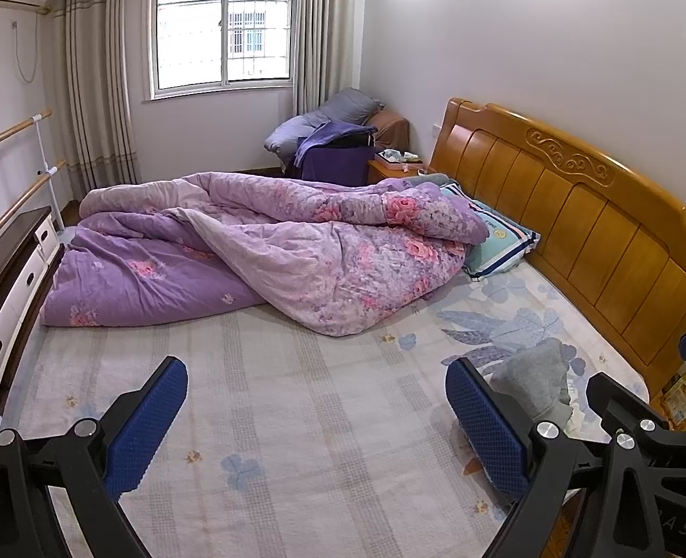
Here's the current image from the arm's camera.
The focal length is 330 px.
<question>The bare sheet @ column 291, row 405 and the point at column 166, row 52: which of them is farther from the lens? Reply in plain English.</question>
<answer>That's the point at column 166, row 52.</answer>
